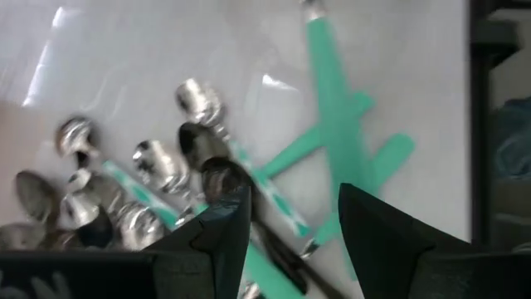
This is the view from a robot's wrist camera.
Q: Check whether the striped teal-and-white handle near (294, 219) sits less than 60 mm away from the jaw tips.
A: no
